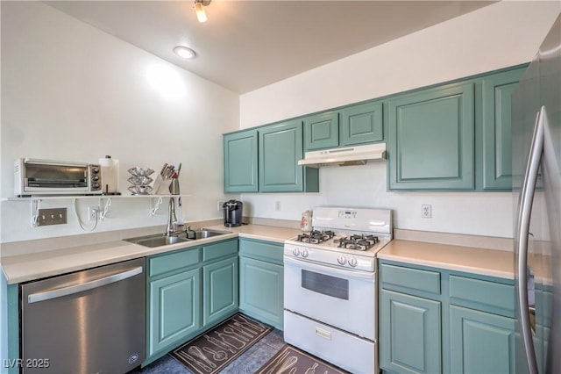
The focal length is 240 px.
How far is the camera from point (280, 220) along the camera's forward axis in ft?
9.30

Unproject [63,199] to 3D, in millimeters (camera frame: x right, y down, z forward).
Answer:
(-1615, 95, 1765)

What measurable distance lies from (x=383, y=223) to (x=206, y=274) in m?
1.62

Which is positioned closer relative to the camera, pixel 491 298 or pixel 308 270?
pixel 491 298

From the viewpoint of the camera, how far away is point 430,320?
4.79 feet

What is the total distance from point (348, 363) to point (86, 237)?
2.20m

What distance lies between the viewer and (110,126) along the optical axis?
2.05 meters

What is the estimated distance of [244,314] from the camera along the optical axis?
246 cm

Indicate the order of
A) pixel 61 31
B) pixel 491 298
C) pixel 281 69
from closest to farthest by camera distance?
1. pixel 491 298
2. pixel 61 31
3. pixel 281 69

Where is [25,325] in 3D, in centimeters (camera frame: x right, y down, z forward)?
(-131, 71, 122)

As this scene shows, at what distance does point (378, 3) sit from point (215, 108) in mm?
2006

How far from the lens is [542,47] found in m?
0.83

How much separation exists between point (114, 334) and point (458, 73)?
123 inches

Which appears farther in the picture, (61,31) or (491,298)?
(61,31)

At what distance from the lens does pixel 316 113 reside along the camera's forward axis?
226 cm

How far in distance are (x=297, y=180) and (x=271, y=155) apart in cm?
43

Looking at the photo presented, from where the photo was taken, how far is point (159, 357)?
1.85 m

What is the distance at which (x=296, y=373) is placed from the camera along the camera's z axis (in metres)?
1.72

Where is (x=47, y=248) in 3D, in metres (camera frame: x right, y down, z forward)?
(-1.66, 0.44, 1.69)

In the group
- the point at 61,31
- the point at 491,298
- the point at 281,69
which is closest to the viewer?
the point at 491,298

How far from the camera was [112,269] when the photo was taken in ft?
5.05

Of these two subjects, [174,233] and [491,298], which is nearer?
[491,298]

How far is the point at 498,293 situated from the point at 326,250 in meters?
0.97
